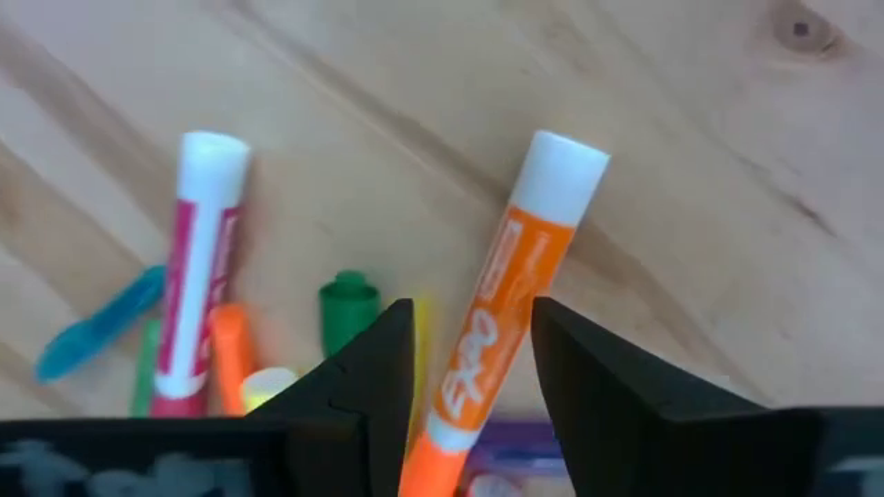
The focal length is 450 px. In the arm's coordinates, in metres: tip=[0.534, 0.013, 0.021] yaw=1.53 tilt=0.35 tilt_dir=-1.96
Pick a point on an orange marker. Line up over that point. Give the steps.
Orange marker: at (495, 329)
Where the gripper would land: (490, 312)
Offset right in the image ≈ 0.001 m
Offset up in the image ≈ -0.005 m
Image right, in the arm's axes = (cos(yaw), sin(yaw)) = (cos(1.53), sin(1.53)) = (0.041, 0.999)
Image up, in the arm's axes = (-sin(yaw), cos(yaw)) = (-0.999, 0.041)
Move = offset right · image right + offset up · image up = 0.001 · (0.041, 0.999) + (-0.005) · (-0.999, 0.041) = (0.005, 0.001) m
New position = tip + move = (0.534, 0.013) + (0.005, 0.001) = (0.539, 0.014) m
Length of the move = √(0.005² + 0.001²) = 0.005 m
Lined up to begin with (within 0.02 m)? 0.005 < 0.02, so yes
